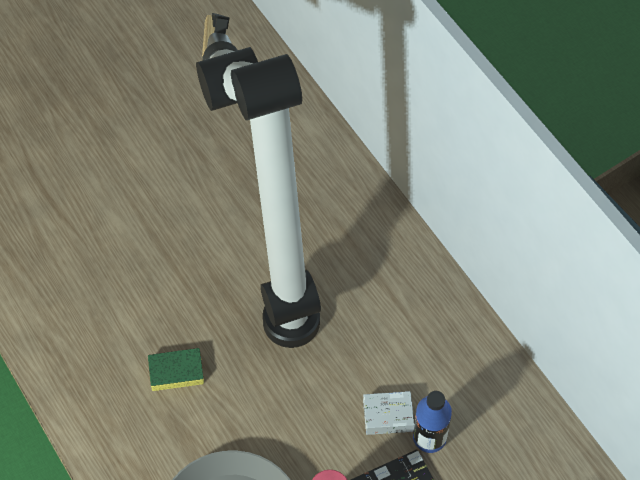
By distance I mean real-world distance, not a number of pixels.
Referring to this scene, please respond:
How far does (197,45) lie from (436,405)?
996 mm

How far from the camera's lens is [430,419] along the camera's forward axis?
2.377 meters

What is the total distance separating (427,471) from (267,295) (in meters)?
0.407

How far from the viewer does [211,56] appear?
2.262 meters

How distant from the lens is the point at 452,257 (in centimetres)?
268.0

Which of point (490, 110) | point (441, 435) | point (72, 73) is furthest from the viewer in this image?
point (72, 73)

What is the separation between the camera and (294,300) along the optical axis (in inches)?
97.83

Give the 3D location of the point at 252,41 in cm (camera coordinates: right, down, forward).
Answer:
(-13.9, -40.8, 294.7)

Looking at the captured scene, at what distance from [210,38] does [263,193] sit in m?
0.284

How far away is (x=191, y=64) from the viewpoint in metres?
2.916

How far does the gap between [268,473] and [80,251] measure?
0.580 meters

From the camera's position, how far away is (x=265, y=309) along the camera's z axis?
258.3 centimetres

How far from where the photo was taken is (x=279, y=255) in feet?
7.837

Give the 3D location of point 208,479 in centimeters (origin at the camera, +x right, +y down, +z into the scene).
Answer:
(-19.0, 40.8, 244.6)

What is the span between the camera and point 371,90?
8.684 ft

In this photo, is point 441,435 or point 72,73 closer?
point 441,435

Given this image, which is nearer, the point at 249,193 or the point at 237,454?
the point at 237,454
